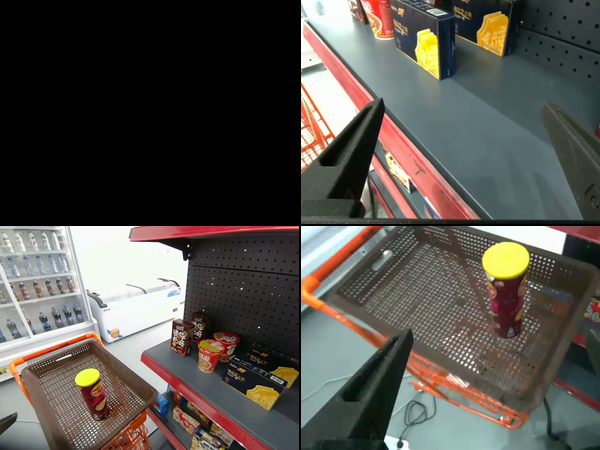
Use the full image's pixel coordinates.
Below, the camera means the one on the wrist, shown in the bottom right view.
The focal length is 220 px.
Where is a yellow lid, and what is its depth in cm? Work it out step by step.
Pixel: (506, 260)
Endpoints: (482, 260), (528, 260)
Size in the image = 528 - 482 = 46 px
Real size ≈ 7.3 cm
Distance = focal length × real size / size in the image = 220 × 7.3 / 46 = 34.9 cm
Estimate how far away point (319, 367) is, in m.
1.380
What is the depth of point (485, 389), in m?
0.406
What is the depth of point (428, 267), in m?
0.640
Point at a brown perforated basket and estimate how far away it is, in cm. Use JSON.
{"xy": [402, 286], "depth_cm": 63.0}
